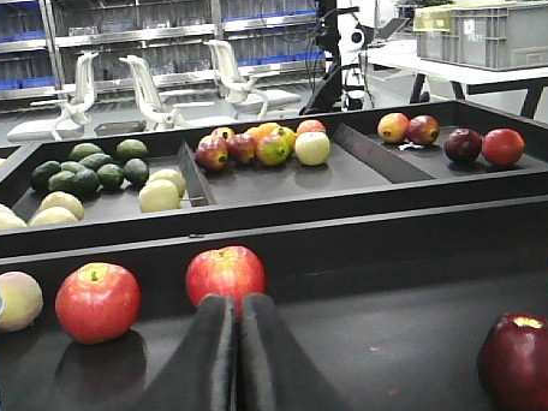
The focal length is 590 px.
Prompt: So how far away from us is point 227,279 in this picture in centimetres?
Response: Looks like 70.1 cm.

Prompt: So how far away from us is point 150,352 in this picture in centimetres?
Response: Looks like 68.7 cm.

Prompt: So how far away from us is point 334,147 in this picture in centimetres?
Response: Looks like 157.6 cm.

